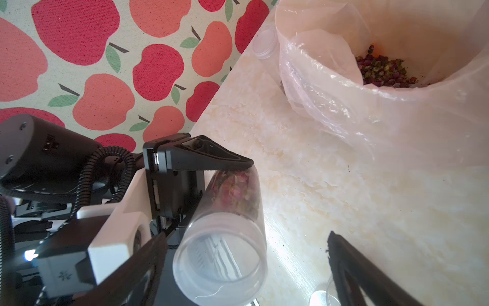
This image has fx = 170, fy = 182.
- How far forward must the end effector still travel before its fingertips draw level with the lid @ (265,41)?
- 330 millimeters more.
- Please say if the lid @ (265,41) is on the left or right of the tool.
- Right, as far as I can tell.
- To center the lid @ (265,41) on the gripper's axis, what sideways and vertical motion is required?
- Move the gripper 36 millimeters right and 111 millimeters up.
